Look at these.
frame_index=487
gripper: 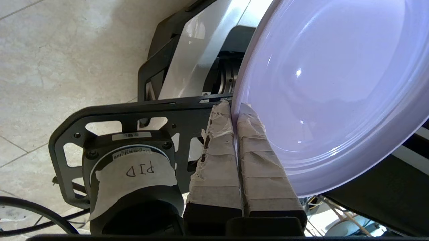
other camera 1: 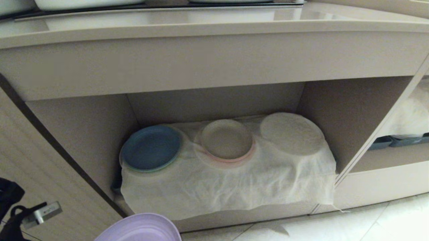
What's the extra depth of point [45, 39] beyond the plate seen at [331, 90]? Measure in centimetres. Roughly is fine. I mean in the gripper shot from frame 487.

45

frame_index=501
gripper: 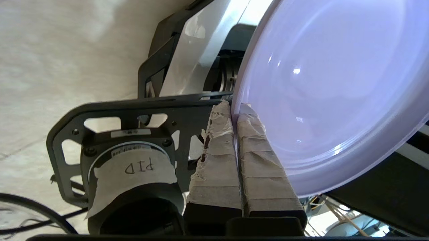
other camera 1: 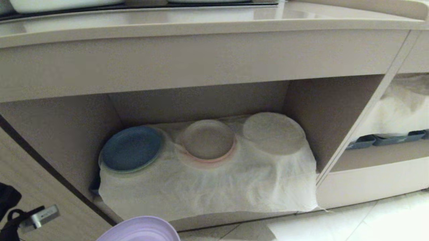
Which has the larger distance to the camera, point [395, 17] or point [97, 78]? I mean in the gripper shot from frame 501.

point [97, 78]

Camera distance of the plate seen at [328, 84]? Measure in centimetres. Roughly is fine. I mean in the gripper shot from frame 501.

17

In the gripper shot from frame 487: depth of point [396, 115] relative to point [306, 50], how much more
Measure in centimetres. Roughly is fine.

4

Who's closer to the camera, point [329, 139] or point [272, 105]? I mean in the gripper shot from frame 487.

point [272, 105]

